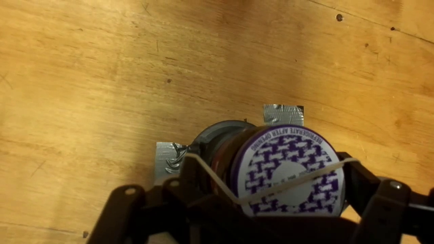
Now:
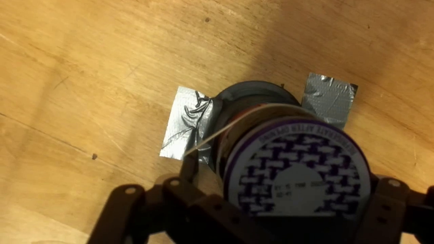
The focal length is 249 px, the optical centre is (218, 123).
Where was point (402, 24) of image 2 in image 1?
[319, 53]
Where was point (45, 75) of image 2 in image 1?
[20, 164]
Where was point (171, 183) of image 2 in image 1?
on the gripper
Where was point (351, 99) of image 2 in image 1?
[302, 118]
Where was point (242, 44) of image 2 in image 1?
[203, 94]
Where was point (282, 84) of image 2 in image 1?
[245, 119]
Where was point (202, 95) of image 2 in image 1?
[179, 145]
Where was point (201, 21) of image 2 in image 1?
[164, 83]
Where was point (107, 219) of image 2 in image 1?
on the gripper
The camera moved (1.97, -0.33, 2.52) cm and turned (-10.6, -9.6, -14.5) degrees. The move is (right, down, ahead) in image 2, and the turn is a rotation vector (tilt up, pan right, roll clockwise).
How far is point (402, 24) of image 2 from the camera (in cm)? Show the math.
Same point in image 1: (319, 53)
Lens distortion: small
With the camera's turn undone = (319, 53) rotated by (10.6, 9.6, 14.5) degrees = (404, 30)
Shift in y = 30 - 24 = 6 px, too small to triangulate
Depth by eye ≈ 23.2 cm
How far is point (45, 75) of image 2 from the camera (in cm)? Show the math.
Same point in image 1: (20, 164)
Lens distortion: small
With the camera's turn undone = (20, 164) rotated by (10.6, 9.6, 14.5) degrees = (82, 75)
Shift in x = 82 - 45 = 37 px
Pixels from centre = 82 - 218 = -136 px
Depth = (focal length * move right - pixels from centre * move ahead) / shift = (249 * 1.97 - (-136) * 2.52) / 37 = (490.53 - (-342.72)) / 37 = 833.25 / 37 = 22.5 cm
